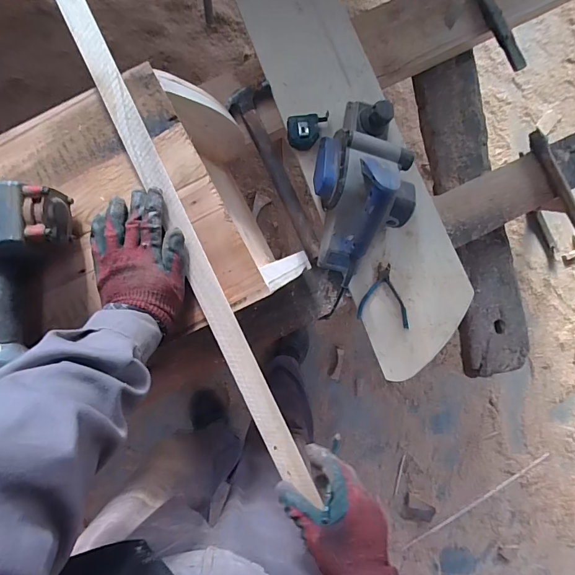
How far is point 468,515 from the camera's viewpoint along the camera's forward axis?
1331 mm

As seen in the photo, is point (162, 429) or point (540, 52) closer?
point (162, 429)

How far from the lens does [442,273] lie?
79.8cm

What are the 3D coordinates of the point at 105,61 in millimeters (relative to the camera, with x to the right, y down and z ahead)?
(-234, -289, 498)

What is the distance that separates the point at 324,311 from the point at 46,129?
538 mm

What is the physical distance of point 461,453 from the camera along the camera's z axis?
1.351 metres

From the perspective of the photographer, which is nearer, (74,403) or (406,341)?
(74,403)

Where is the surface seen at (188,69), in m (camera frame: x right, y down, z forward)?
(-0.320, -0.706, 1.261)

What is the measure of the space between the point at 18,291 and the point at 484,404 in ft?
4.630

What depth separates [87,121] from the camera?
0.505 meters

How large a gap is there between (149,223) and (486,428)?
1361 millimetres

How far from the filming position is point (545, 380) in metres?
1.393

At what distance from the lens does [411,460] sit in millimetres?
1330

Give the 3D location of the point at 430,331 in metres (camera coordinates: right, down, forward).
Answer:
(0.286, 0.088, 0.781)

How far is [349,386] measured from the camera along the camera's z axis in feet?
4.295

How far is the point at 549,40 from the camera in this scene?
1481 millimetres

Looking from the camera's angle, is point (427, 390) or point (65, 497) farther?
point (427, 390)

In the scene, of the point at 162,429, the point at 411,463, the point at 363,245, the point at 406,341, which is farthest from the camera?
the point at 411,463

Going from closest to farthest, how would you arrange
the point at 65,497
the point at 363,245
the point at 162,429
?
the point at 65,497 → the point at 363,245 → the point at 162,429

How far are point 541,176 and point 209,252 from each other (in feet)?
2.479

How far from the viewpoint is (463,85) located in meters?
0.897

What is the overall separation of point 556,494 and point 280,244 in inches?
51.41

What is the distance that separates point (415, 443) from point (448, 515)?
0.259 metres
